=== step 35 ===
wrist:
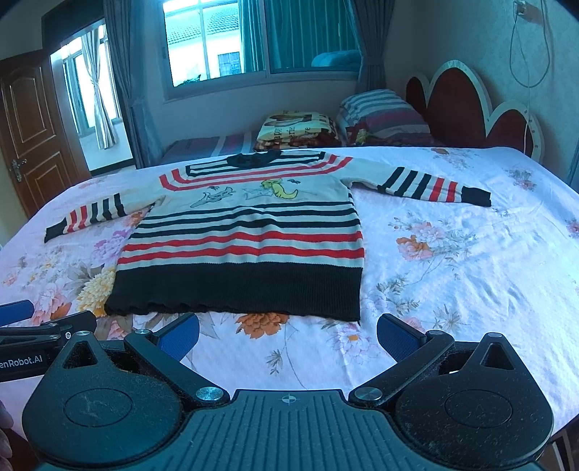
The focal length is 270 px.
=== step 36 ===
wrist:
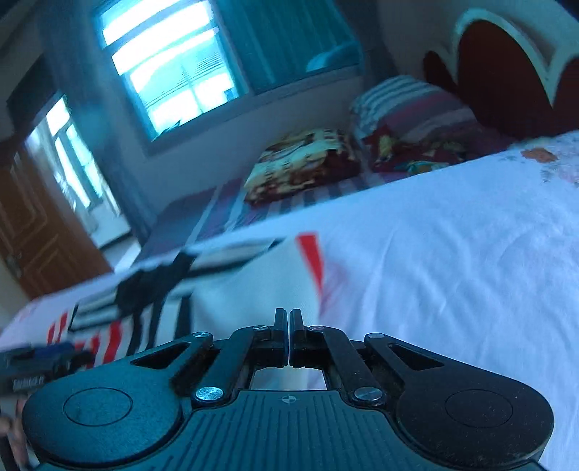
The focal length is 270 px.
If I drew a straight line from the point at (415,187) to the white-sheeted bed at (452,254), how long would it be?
5.7 inches
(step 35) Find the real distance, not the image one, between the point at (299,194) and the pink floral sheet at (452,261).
12.9 inches
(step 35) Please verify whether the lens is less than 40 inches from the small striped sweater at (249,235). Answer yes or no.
Yes
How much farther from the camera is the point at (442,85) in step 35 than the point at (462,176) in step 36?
41.5 inches
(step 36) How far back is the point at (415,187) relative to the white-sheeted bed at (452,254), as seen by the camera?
4.6 inches
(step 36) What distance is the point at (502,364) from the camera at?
4.4 inches
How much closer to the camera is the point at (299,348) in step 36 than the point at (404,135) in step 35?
52.4 inches
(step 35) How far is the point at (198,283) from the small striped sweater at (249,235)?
5.0 inches
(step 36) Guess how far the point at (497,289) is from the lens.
6.0 inches
